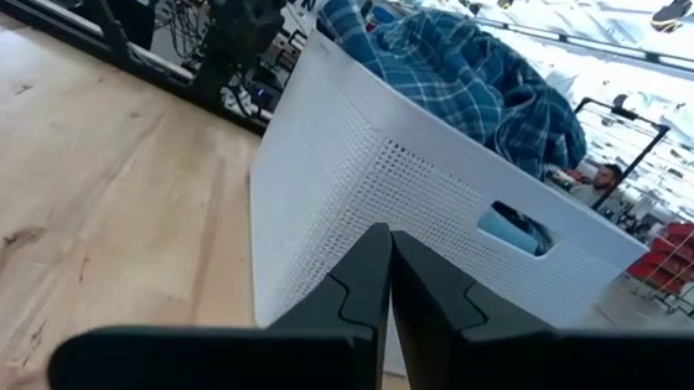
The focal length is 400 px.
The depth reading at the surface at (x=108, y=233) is 33.5 cm.
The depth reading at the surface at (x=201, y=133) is 61.9 cm.
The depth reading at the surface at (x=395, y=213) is 28.2 cm.
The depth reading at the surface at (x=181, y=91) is 70.0 cm.
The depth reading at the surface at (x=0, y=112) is 39.2 cm.
